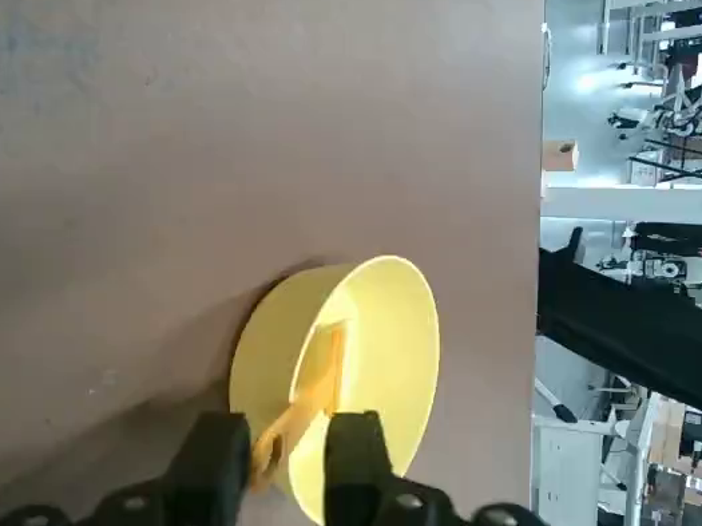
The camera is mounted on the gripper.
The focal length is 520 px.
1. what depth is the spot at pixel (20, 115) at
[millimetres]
142
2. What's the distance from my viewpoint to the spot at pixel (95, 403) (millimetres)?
167
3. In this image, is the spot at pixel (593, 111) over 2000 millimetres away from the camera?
Yes.
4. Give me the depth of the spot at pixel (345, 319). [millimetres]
268
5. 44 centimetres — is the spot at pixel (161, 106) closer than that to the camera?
Yes.
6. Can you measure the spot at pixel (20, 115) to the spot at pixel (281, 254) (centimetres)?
11.8
